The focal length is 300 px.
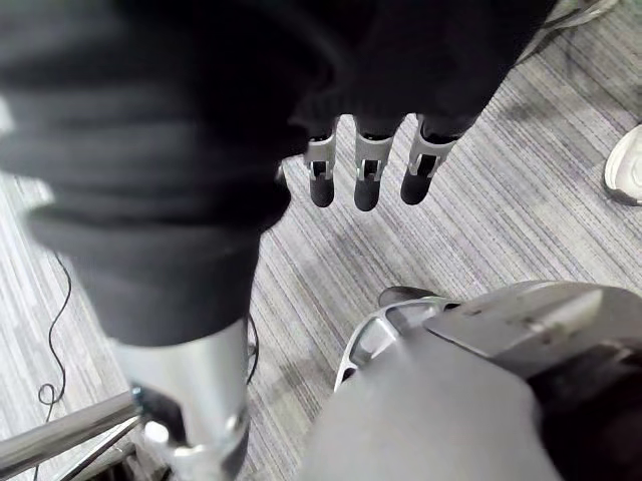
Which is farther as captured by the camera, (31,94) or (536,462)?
(536,462)

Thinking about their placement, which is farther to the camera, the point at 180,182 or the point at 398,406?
the point at 398,406

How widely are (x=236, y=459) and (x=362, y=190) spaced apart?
5.90 inches

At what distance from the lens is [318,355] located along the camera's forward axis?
594 mm

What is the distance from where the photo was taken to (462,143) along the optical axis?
554mm

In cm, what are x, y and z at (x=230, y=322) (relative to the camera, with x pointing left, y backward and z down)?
(2.0, -7.4, 1.7)

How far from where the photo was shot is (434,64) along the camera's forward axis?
7.0 cm

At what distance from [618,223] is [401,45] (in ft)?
2.075

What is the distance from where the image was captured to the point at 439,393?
11.7 cm

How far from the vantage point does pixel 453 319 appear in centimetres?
17.0

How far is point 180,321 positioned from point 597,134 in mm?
694

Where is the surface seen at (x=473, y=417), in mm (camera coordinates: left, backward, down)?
(-55, -104, 57)

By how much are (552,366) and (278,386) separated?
0.560 m

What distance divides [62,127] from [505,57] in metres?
0.092

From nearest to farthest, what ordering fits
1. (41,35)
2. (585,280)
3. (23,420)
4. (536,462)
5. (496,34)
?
(41,35) < (496,34) < (536,462) < (585,280) < (23,420)

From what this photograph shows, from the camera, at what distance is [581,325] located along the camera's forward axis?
14.0 cm

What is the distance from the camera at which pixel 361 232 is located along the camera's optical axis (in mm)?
593

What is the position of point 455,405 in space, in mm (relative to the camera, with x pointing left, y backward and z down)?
(-52, -110, 56)

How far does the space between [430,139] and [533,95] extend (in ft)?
1.857

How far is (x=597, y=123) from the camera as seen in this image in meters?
0.499

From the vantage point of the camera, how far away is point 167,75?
4.3 cm

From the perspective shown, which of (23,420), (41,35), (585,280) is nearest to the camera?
(41,35)
